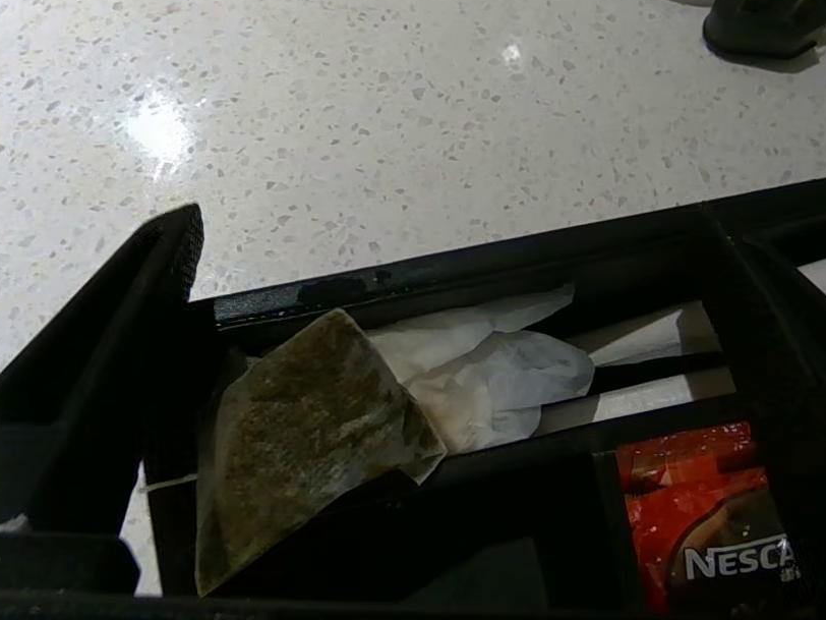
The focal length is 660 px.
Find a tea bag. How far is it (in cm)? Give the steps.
Position in the image: (317, 425)
Edges: (245, 373), (318, 513)
Apparent size = √((318 - 245)² + (513 - 373)²) = 158 px
True size ≈ 2.5 cm
Depth = focal length × true size / apparent size = 660 × 2.5 / 158 = 10.4 cm
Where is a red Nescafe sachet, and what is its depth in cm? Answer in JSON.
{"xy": [715, 557], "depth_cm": 14.3}
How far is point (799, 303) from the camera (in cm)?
9.4
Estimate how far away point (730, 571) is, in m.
0.144
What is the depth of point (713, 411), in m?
0.132
